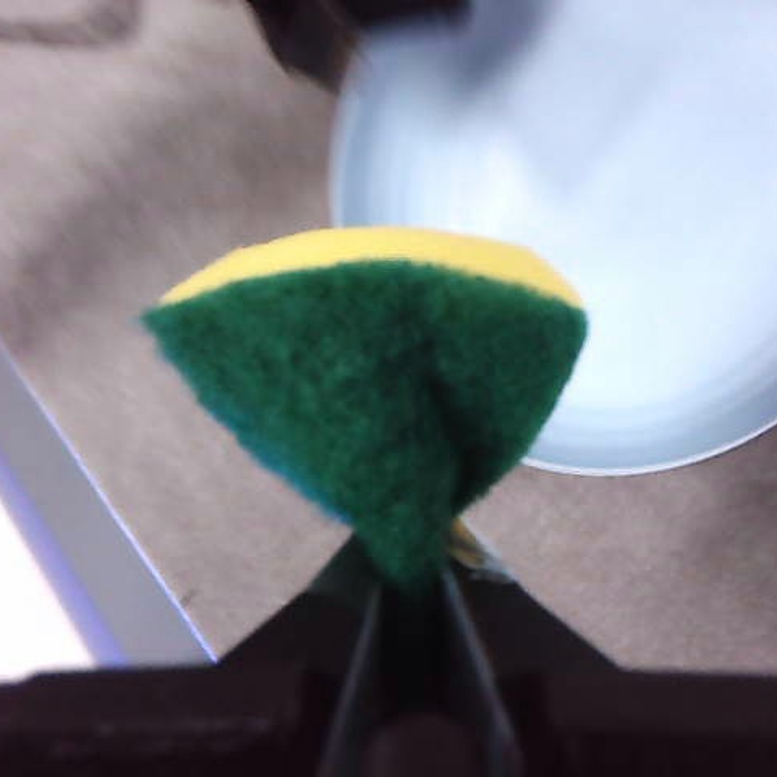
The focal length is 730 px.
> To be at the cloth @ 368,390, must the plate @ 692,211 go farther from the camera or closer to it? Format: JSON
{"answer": "closer"}
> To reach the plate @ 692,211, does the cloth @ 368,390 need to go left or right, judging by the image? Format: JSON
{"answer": "right"}
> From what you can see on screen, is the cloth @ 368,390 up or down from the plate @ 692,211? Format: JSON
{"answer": "down"}
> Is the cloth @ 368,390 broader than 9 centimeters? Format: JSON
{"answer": false}
